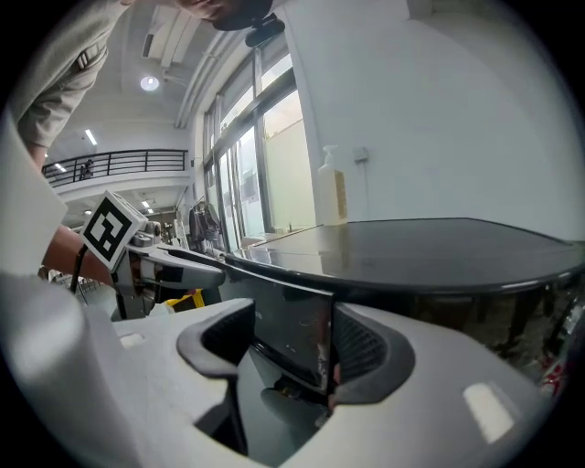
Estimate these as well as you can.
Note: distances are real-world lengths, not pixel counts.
range the point at (417, 207) to the point at (218, 245):
11.1 ft
range offset the point at (216, 197) behind the point at (238, 226):
1.6 ft
the point at (263, 233) observed depth:
5.4 ft
the point at (412, 179) range from camera:
1.9 ft
closer to viewer the point at (218, 245) vs the point at (417, 207):
the point at (417, 207)
